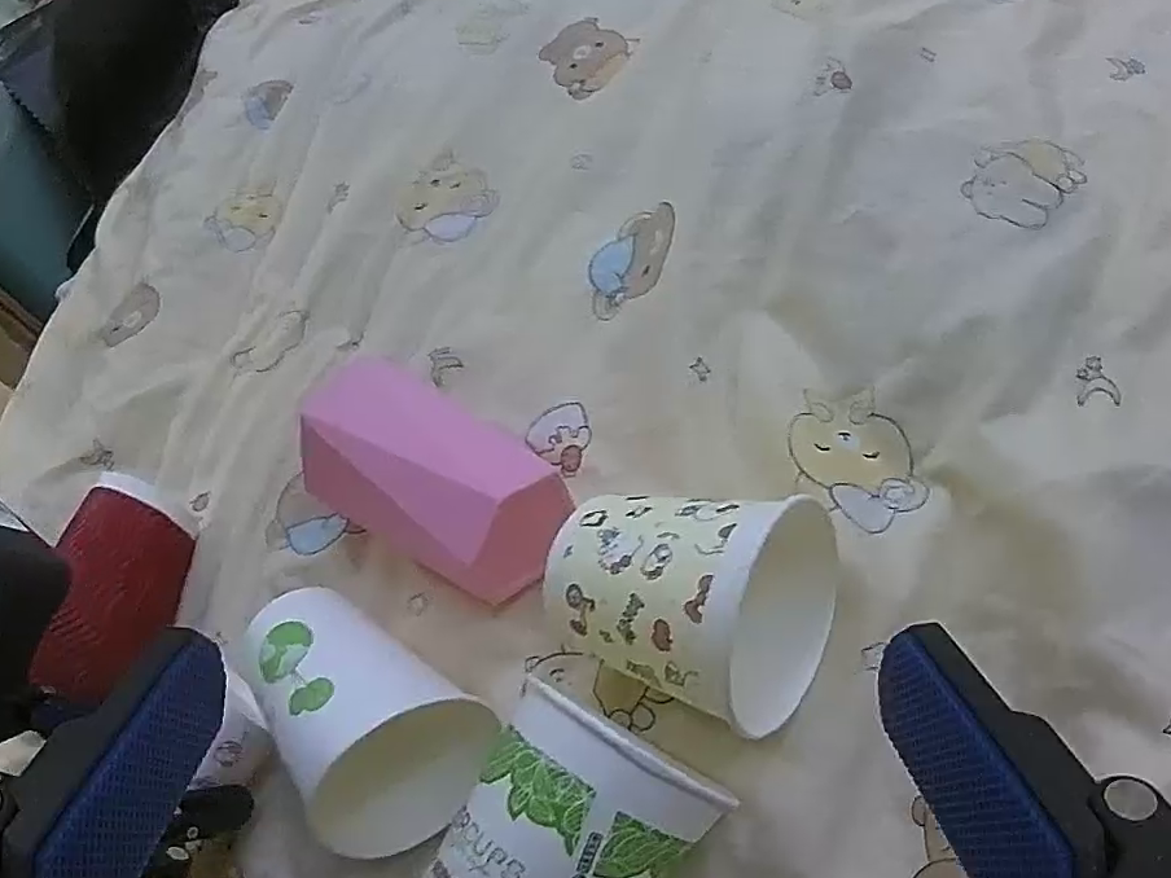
If pixel size alone were used to judge real size, would that method overestimate or underestimate the red cup located at (126,548) relative to the yellow patterned cup located at (709,600)? -> underestimate
Suppose the picture is mirrored left-to-right. Is the red cup located at (126,548) then to the left or right of the yellow patterned cup located at (709,600)? -> right
Moving at the same steady speed straight from the camera, which could the gripper reach last, the red cup located at (126,548) or the yellow patterned cup located at (709,600)? -> the red cup
Along the image's horizontal, which way should someone push the yellow patterned cup located at (709,600) to move it toward the red cup located at (126,548), right or left? -> left
